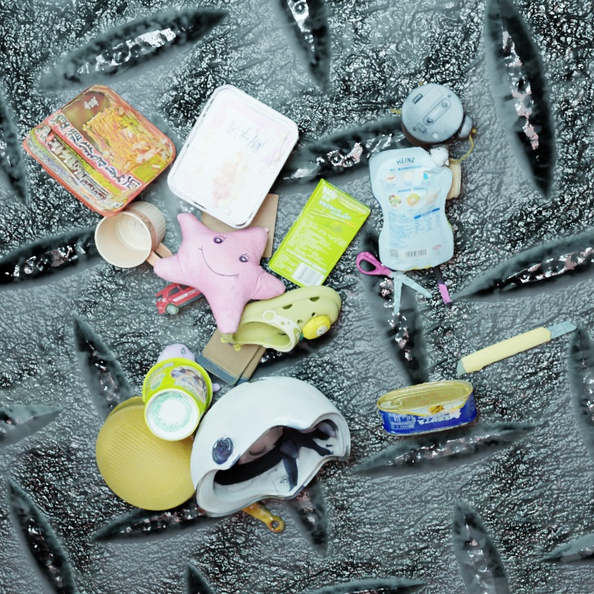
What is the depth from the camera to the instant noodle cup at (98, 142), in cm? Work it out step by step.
Opposite edges: (54, 111), (140, 193)
True size across the line of sight ≈ 17.1 cm
Size in the image = √((140 − 54)² + (193 − 111)²) = 119 px
Focal length ≈ 760 px
Distance from the camera = focal length × true size / size in the image = 760 × 17.1 / 119 = 109.2 cm
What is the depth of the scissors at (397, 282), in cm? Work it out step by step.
Opposite edges: (356, 256), (399, 312)
True size across the line of sight ≈ 10.7 cm
Size in the image = √((399 − 356)² + (312 − 256)²) = 71 px
Distance from the camera = focal length × true size / size in the image = 760 × 10.7 / 71 = 114.5 cm
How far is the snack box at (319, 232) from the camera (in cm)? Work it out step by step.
Opposite edges: (347, 193), (291, 281)
True size across the line of sight ≈ 15.6 cm
Size in the image = √((347 − 291)² + (281 − 193)²) = 104 px
Distance from the camera = focal length × true size / size in the image = 760 × 15.6 / 104 = 114.0 cm
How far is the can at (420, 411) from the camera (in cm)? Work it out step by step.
Opposite edges: (381, 416), (474, 397)
True size across the line of sight ≈ 14.8 cm
Size in the image = √((474 − 381)² + (416 − 397)²) = 95 px
Distance from the camera = focal length × true size / size in the image = 760 × 14.8 / 95 = 118.4 cm
